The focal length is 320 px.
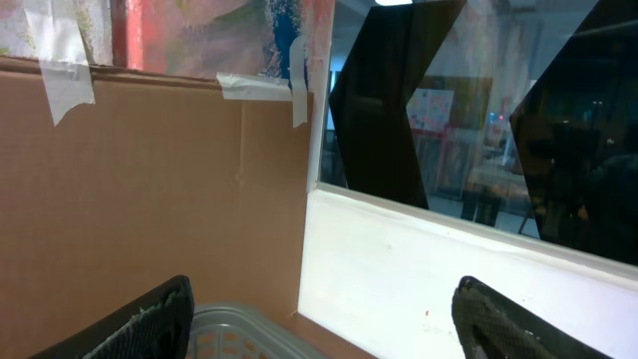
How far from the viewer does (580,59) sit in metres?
0.514

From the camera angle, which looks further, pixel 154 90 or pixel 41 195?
pixel 154 90

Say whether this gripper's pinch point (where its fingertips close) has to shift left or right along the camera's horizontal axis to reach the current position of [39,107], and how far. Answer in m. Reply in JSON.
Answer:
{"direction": "left", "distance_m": 0.333}

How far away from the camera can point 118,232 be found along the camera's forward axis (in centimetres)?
47.9

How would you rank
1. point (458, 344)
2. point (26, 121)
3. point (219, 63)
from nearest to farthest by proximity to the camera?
point (26, 121) → point (219, 63) → point (458, 344)

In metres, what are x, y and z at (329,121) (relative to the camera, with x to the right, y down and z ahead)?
(0.021, -0.149, 0.829)

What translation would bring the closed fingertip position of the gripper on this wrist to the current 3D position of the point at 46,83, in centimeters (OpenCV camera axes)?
(-32.5, -14.8, 28.5)

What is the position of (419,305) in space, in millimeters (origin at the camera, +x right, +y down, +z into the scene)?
(214, 276, 705)

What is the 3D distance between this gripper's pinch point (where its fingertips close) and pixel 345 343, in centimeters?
82.3

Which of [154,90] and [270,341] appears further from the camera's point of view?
[154,90]

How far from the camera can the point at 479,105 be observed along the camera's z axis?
0.613m

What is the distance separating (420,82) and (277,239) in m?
0.480

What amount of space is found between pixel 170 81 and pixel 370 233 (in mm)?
517

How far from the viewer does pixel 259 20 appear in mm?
608

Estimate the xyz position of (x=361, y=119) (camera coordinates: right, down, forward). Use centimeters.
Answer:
(9.6, -14.4, 77.4)

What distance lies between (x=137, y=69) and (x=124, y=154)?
124 millimetres

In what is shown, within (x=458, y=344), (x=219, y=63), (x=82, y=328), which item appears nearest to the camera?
(x=82, y=328)

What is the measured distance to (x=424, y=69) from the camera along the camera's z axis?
0.669 meters

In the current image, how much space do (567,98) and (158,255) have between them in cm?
73.1

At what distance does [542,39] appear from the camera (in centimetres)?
54.1

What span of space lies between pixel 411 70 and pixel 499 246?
394mm

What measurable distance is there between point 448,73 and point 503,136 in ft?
0.534

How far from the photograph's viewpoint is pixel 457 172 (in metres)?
0.656

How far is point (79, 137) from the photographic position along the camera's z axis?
16.38 inches

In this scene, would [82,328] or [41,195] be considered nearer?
[41,195]

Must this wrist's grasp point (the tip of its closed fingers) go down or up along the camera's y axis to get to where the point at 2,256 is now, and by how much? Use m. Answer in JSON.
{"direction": "down", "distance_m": 0.058}

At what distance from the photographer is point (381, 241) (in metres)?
0.744
